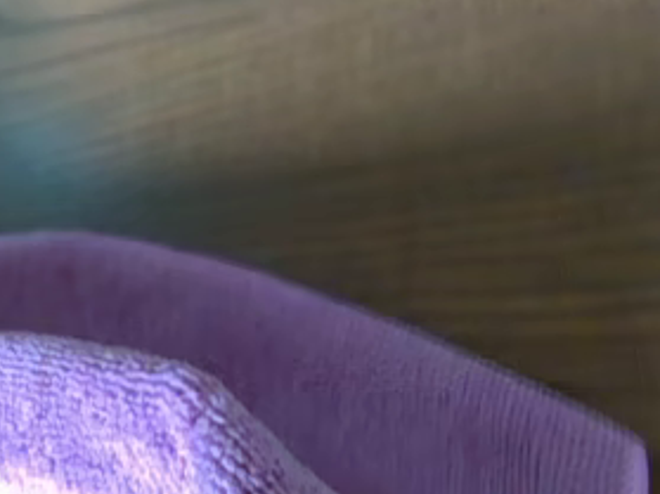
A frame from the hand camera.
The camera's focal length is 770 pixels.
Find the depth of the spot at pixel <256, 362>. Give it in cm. 21.6
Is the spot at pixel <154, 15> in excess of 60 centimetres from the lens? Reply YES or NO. NO
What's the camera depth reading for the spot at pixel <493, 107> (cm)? 20.8
